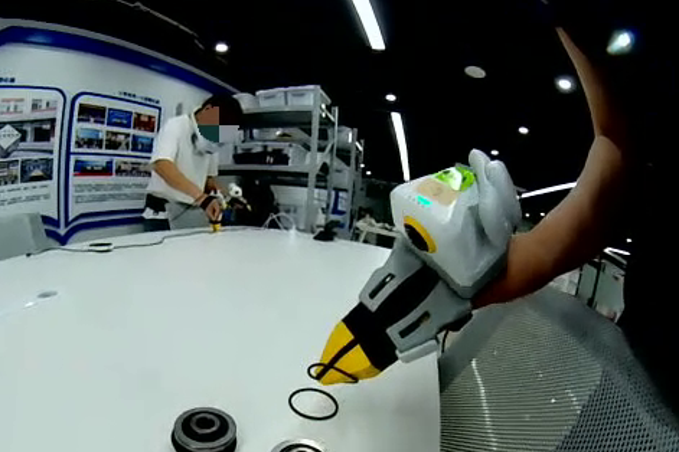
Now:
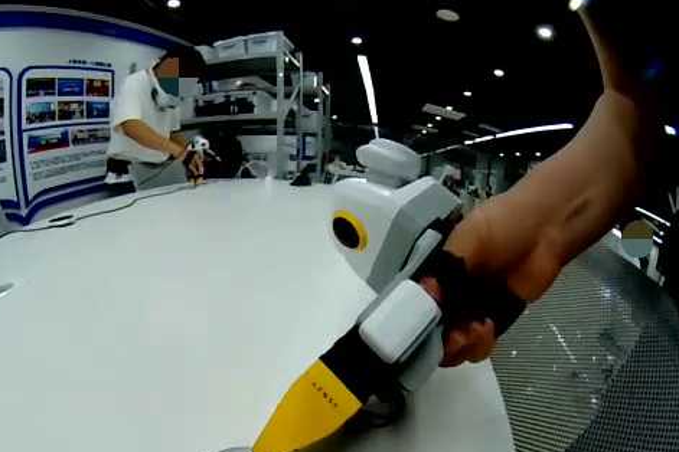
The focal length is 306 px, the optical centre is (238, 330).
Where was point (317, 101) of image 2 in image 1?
[350, 157]
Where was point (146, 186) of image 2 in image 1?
[176, 226]
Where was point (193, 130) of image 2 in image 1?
[230, 176]
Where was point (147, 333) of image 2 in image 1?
[165, 341]
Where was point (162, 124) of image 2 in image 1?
[199, 169]
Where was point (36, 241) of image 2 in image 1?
[78, 260]
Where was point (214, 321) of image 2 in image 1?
[216, 339]
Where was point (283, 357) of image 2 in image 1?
[261, 367]
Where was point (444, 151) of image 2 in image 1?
hidden
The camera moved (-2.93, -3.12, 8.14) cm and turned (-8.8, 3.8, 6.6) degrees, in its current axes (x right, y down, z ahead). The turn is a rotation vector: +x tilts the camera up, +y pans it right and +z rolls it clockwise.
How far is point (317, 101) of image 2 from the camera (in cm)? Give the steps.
Same point in image 1: (350, 157)
Lens distortion: too large to triangulate
Depth by eye: about 275.7 cm
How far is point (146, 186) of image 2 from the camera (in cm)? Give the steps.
Same point in image 1: (176, 226)
Lens distortion: too large to triangulate
Depth by eye: about 138.2 cm
